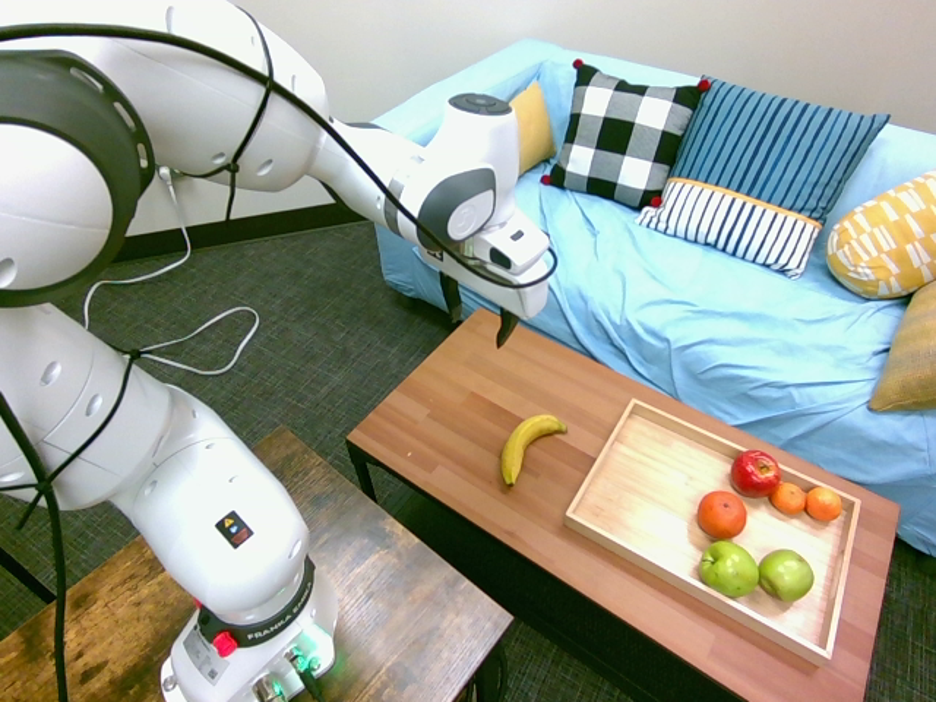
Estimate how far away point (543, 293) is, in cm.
75.9
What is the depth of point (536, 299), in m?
0.75
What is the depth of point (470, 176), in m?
0.61
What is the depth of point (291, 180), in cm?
42.4
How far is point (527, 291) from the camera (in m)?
0.74
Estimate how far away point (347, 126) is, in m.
0.44
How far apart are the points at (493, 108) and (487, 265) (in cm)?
20.6
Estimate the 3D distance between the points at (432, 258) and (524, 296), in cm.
16.5
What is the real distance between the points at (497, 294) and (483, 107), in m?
0.25
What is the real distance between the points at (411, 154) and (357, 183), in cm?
6.8
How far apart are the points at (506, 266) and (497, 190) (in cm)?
11.4
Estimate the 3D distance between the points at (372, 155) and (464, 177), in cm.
10.9
